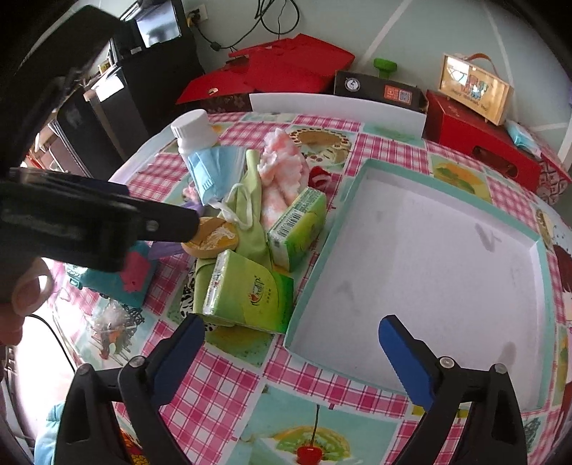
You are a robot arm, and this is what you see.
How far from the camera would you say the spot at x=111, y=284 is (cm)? About 15 cm.
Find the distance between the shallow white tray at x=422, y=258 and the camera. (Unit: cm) About 19 cm.
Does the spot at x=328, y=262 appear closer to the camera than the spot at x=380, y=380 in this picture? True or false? False.
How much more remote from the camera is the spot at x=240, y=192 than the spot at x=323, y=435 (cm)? About 9 cm.
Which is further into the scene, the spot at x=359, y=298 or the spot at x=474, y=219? The spot at x=474, y=219.
